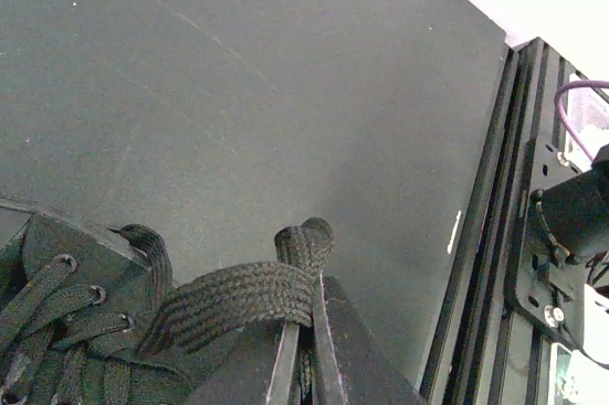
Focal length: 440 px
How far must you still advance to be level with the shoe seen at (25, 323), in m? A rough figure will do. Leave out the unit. 0.03
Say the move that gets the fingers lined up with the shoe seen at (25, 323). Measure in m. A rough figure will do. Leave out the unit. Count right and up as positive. -0.09, -0.04
